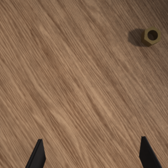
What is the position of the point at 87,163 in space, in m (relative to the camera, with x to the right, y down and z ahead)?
(0.005, 0.125, 0.220)

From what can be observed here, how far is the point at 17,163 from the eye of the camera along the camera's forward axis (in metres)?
0.221

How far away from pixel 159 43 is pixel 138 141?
0.164 m

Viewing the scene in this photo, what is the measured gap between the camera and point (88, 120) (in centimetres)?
22.3

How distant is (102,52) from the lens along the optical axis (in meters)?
0.228

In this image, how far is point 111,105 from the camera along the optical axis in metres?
0.224

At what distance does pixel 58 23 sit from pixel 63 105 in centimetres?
13.2

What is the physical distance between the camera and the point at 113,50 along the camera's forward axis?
0.749 ft

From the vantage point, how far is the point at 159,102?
0.224 metres

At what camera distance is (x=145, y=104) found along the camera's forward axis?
22.4cm

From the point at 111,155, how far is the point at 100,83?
4.50 inches

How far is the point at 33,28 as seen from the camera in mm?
230

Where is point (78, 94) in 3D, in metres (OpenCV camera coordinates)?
(-0.009, 0.018, 0.225)

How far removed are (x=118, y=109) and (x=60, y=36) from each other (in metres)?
0.150

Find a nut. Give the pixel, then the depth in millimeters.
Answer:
(154, 34), 223 millimeters
